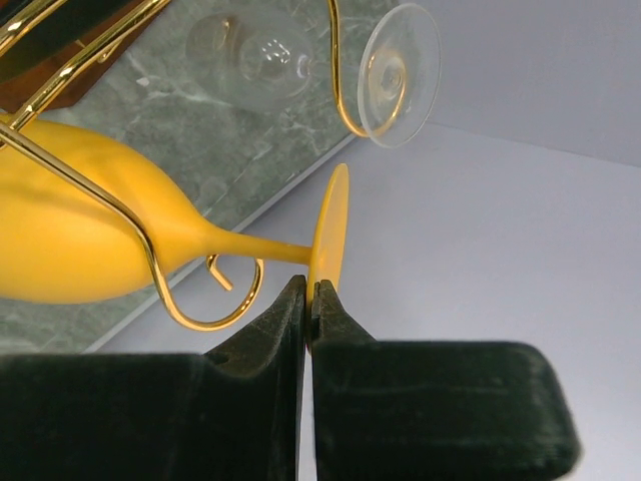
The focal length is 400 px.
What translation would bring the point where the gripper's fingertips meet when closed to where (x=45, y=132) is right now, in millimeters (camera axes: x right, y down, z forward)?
(-106, -57, 2)

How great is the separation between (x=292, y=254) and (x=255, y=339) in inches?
2.74

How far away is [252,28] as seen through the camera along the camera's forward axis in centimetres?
26.9

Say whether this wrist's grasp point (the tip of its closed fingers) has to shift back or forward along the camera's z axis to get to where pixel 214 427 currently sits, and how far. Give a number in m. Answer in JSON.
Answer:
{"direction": "back", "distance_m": 0.112}

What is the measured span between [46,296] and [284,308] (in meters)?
0.10

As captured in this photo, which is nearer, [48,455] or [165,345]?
[48,455]

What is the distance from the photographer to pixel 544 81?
484 millimetres

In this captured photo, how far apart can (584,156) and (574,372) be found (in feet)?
0.98

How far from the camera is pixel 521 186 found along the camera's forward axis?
491 mm

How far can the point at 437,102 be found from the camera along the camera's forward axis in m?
0.61

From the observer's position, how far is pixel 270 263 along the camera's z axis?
19.89 inches

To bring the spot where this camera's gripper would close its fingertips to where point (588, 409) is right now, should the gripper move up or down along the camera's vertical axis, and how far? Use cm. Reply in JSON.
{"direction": "down", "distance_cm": 11.8}

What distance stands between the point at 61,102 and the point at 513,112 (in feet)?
1.71

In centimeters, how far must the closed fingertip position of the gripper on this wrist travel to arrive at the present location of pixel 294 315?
4.7

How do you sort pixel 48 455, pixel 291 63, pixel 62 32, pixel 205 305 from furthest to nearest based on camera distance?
pixel 205 305
pixel 291 63
pixel 62 32
pixel 48 455

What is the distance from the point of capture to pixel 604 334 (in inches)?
13.47

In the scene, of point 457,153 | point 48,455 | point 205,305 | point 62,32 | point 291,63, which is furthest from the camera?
point 457,153

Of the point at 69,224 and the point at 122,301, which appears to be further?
the point at 122,301

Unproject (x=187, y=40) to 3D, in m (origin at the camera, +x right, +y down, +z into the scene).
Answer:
(-0.137, -0.192, 0.381)

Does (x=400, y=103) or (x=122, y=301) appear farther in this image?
(x=122, y=301)

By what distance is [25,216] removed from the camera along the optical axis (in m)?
0.14

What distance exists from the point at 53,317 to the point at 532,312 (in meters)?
0.47

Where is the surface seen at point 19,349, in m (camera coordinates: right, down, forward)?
(-0.298, 0.108, 0.377)

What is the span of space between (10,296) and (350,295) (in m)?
0.33

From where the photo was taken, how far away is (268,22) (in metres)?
0.27

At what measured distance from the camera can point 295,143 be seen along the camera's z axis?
527 millimetres

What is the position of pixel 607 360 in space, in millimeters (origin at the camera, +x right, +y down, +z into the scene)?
(235, 103, 328)
